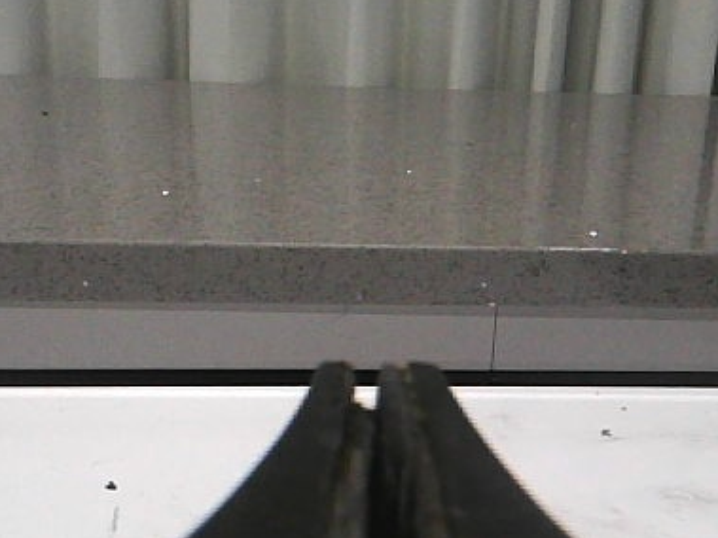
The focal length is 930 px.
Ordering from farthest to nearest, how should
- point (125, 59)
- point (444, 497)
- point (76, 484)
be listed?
point (125, 59) > point (76, 484) > point (444, 497)

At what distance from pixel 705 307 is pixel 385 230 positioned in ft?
0.69

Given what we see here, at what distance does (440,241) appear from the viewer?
1.910ft

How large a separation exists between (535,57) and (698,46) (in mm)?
206

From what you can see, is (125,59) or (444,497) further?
(125,59)

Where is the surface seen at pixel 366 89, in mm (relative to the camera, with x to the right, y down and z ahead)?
(9, -221, 1136)

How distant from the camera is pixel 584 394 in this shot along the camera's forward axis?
600 millimetres

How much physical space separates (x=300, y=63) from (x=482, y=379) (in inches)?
26.39

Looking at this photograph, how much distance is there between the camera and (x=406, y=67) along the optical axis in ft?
3.89

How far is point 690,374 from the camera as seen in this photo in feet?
2.04

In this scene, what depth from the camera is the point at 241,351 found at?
60.0cm

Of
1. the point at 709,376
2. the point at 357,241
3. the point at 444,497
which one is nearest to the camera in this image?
the point at 444,497

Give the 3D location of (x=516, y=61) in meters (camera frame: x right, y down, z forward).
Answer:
(0.203, -0.267, 1.179)

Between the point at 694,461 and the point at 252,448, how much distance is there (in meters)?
0.25

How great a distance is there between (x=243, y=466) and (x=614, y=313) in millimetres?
257

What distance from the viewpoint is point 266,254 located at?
57.1 centimetres

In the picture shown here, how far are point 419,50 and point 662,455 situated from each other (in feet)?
2.48

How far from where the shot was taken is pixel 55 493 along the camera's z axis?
488 millimetres

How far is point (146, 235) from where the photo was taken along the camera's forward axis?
0.58 m

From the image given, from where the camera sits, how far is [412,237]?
589 mm

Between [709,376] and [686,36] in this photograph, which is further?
[686,36]

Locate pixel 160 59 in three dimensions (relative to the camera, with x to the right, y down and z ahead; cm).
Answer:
(-24.7, -26.0, 115.3)

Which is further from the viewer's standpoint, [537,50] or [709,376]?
[537,50]
